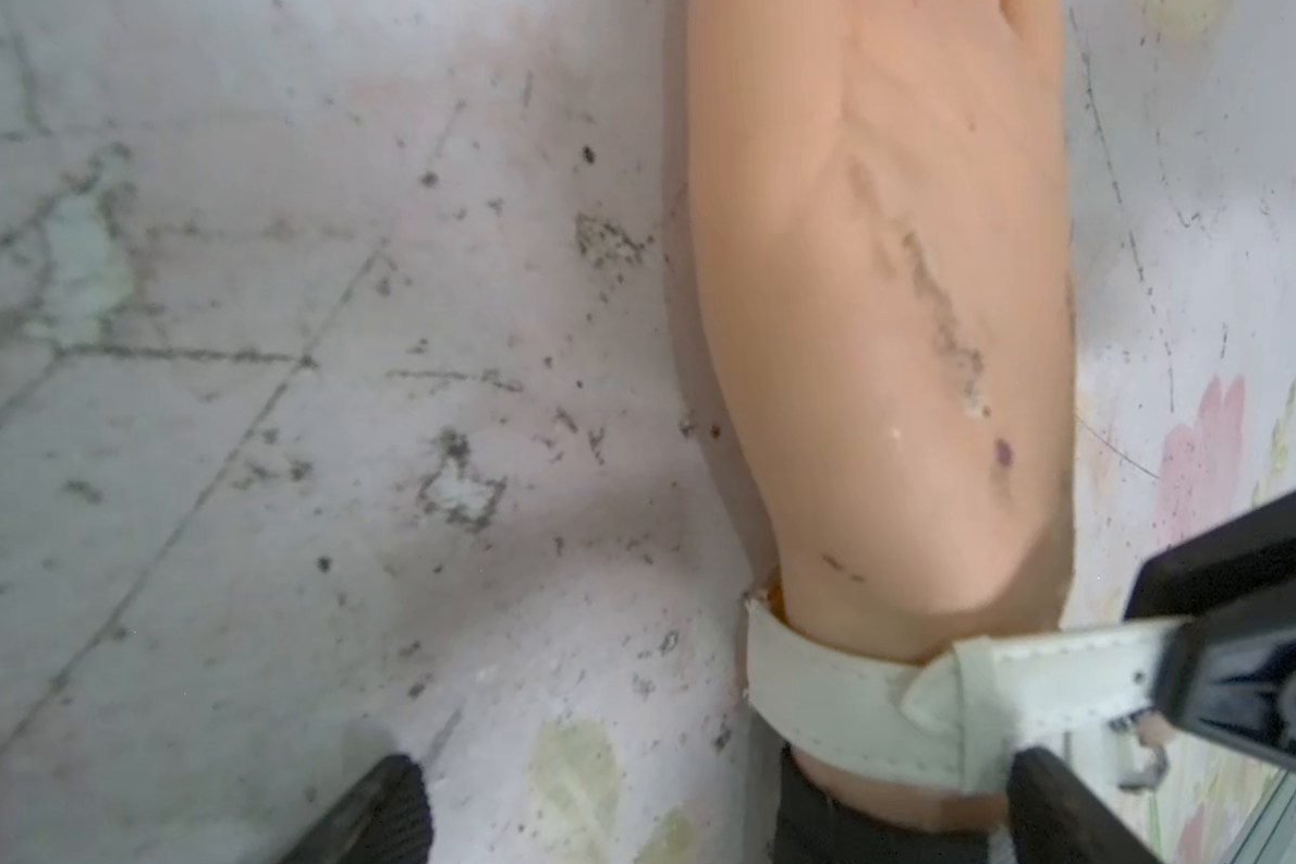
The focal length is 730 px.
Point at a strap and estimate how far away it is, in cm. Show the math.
Pixel: (938, 722)
Endpoints: (748, 687), (1147, 709)
Apparent span = sqrt((1147 - 748)^2 + (709 - 687)^2) = 400 px
Actual span ≈ 5.4 cm
Depth = focal length * actual span / apparent span = 730 * 5.4 / 400 = 9.9 cm
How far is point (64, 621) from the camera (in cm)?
7.1
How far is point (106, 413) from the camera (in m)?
0.071
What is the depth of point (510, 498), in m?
0.100
